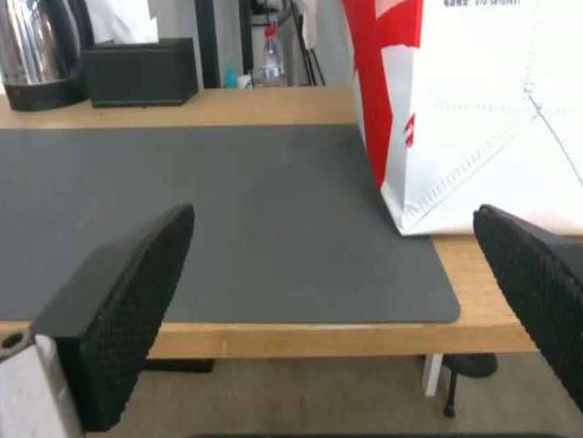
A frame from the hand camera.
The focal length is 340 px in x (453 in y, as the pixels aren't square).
For the surface at (5, 136) versus the surface at (568, 105), closer to the camera is the surface at (568, 105).
The distance from the camera to the surface at (482, 420) is 44.9 inches.
The surface at (356, 368) is at a depth of 51.0 inches.
The z-distance from the camera to the surface at (100, 148) is 21.2 inches.
The direct distance between the surface at (5, 136) and the surface at (473, 92) works out to 28.6 inches.
The estimated distance from the surface at (482, 420) to the surface at (356, 368) is 17.9 inches.
